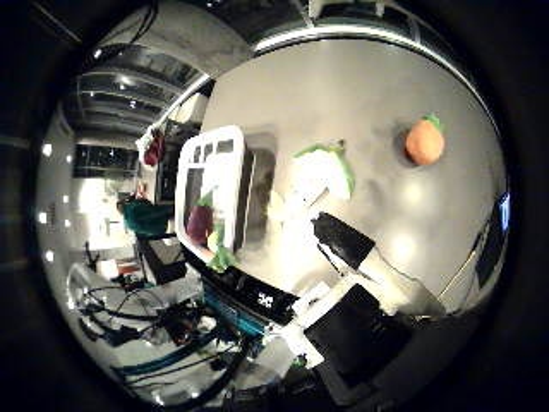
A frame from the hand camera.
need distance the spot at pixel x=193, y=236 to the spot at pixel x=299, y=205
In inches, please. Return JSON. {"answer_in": 12.6}
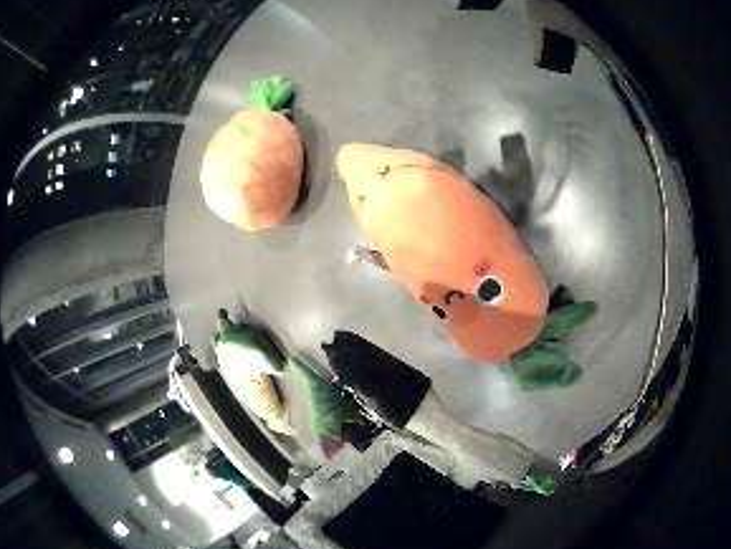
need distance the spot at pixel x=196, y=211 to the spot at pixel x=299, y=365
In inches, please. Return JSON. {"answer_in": 14.7}
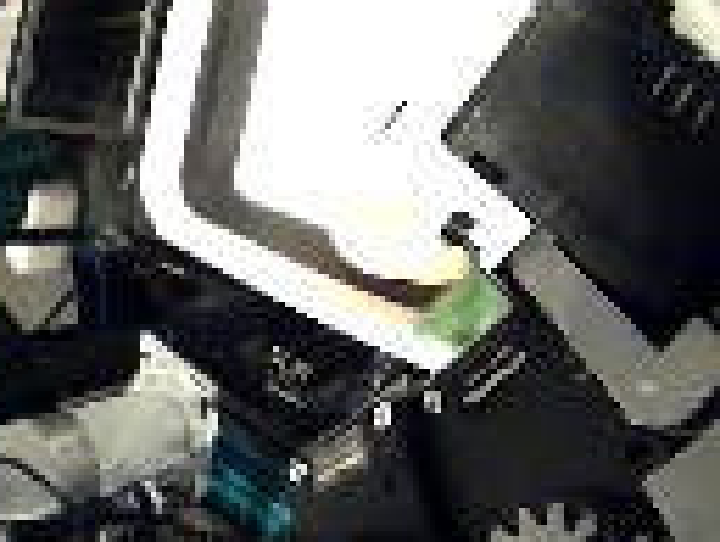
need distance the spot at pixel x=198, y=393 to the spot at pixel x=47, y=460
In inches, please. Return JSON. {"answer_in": 6.7}
